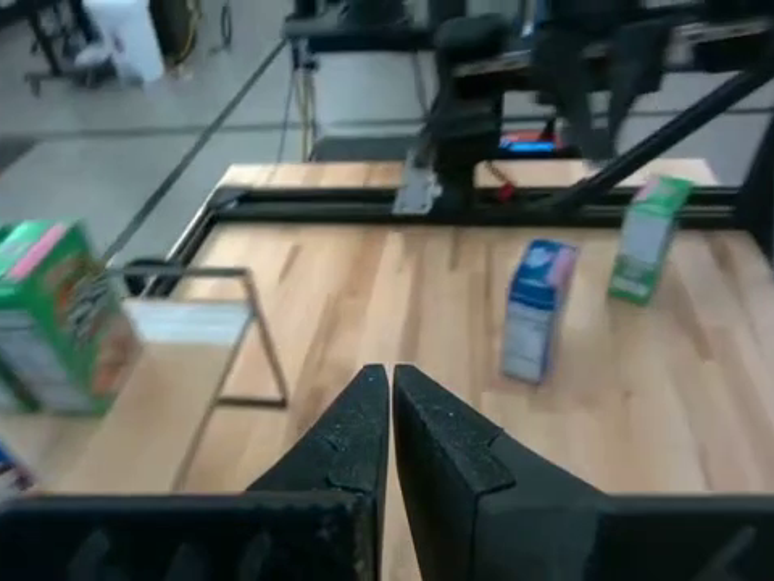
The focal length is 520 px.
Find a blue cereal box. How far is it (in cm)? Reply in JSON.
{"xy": [539, 284], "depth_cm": 44.5}
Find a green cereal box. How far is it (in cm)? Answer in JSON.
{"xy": [37, 296], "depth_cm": 30.4}
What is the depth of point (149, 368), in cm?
39.5
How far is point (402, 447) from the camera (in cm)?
9.1
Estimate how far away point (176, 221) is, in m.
2.447
